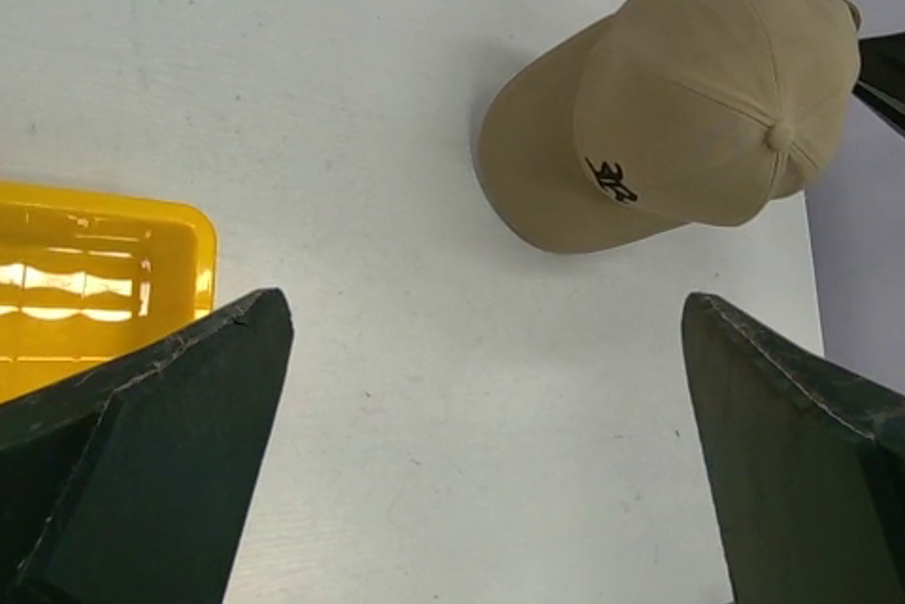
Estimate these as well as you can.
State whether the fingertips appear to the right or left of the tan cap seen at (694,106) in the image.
Left

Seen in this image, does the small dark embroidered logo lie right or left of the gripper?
Right

